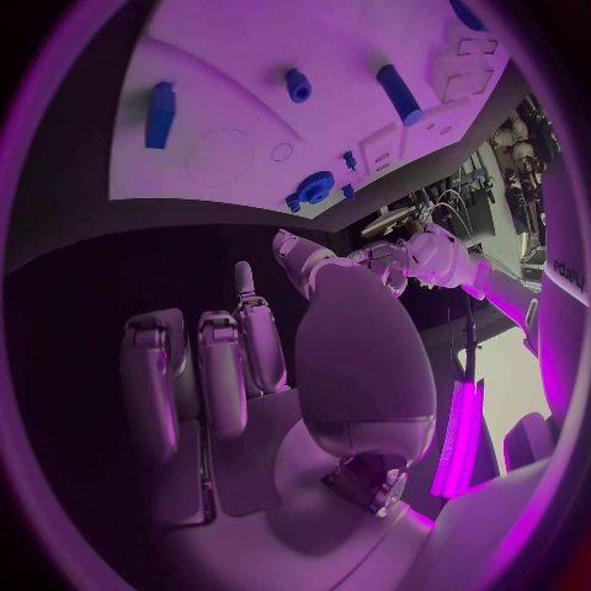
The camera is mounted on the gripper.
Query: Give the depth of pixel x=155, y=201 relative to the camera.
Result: 12.1 centimeters
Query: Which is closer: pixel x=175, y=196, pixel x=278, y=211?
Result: pixel x=175, y=196
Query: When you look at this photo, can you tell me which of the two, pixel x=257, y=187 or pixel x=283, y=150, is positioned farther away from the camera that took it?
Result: pixel x=257, y=187
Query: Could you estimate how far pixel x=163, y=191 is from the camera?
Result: 11.5 centimeters
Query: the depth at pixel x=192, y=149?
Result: 9.6 centimeters
